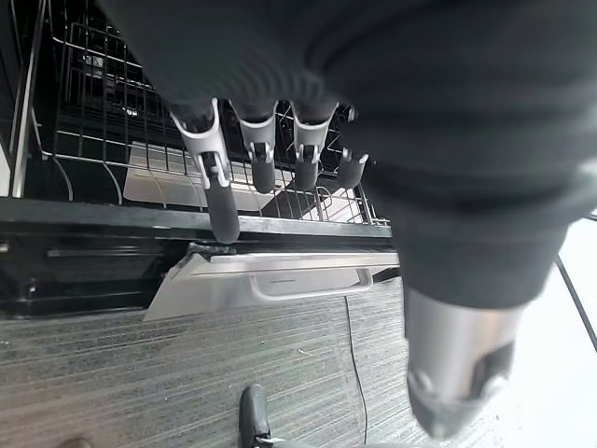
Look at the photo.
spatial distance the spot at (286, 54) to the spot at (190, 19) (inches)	0.8
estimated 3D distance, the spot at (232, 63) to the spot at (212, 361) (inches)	28.6
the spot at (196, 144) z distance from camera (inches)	4.2
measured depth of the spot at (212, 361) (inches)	26.9
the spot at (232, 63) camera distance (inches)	2.6
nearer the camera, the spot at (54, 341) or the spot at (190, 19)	spot at (190, 19)
